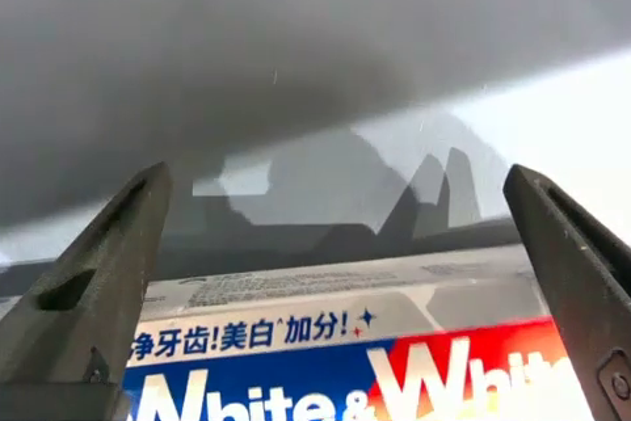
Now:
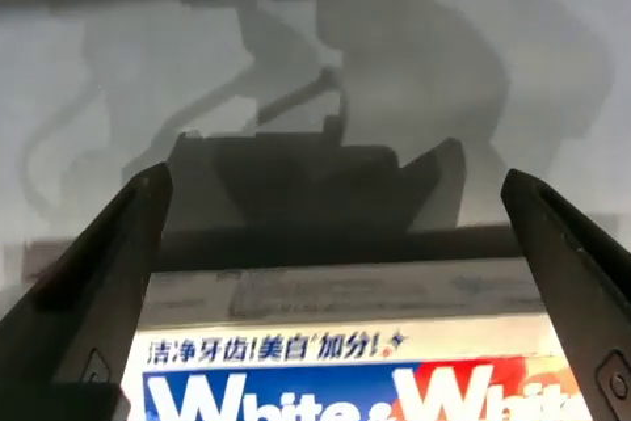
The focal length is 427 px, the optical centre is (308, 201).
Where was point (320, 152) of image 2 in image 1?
hidden
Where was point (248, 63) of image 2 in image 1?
hidden
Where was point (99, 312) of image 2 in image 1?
on the gripper
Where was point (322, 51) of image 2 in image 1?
[210, 235]
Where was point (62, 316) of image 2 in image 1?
on the gripper
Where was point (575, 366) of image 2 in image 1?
on the gripper
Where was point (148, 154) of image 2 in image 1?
hidden
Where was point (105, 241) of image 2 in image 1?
on the gripper
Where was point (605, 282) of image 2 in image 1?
on the gripper
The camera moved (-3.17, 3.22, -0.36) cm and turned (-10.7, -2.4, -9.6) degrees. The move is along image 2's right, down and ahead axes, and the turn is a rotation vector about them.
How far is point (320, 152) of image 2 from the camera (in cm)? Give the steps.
Match in image 1: hidden, so can't triangulate
Depth ≈ 15.9 cm
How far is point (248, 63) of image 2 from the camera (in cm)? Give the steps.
Match in image 1: hidden, so can't triangulate
Depth ≈ 15.1 cm
